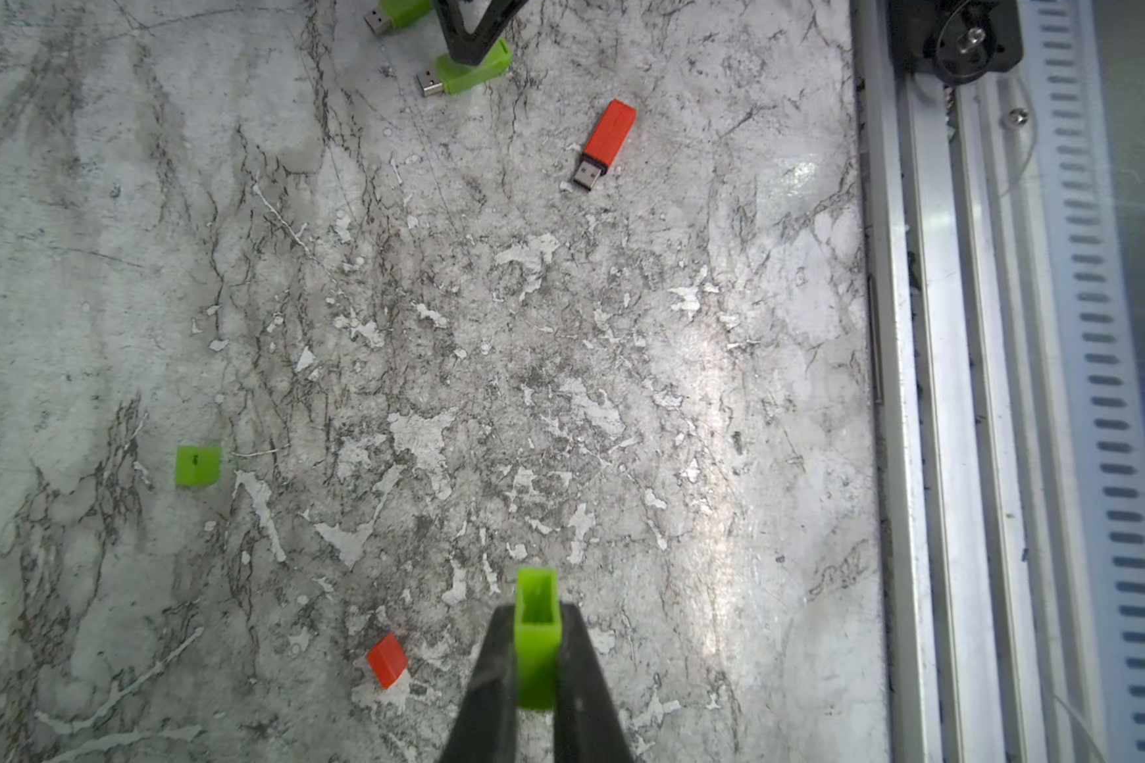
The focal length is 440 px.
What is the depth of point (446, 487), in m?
0.219
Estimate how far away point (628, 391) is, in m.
0.228
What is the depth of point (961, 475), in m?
0.222
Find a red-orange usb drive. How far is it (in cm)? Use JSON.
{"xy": [612, 131], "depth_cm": 24.6}
